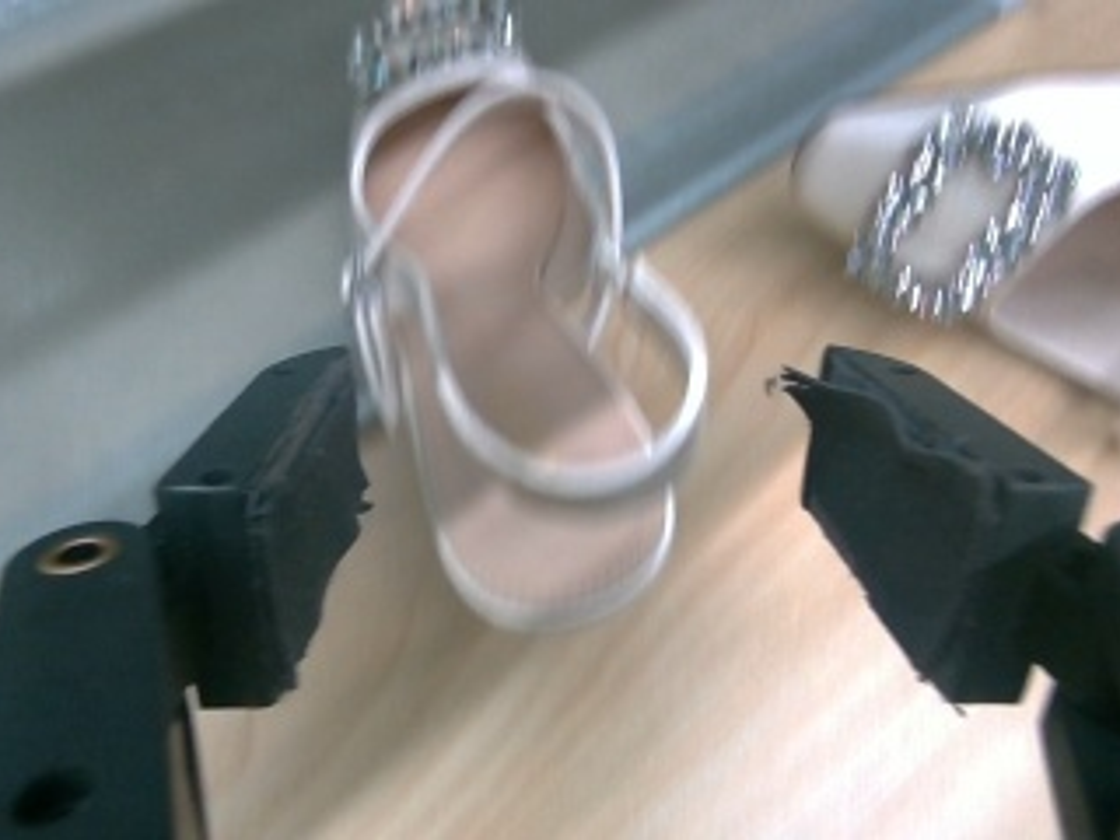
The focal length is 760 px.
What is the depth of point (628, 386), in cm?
24.3
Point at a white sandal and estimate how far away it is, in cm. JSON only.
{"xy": [1051, 204], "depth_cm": 19.6}
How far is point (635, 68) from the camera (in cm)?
30.2
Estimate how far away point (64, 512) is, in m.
0.22
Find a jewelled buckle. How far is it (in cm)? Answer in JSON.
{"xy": [971, 141], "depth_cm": 19.9}
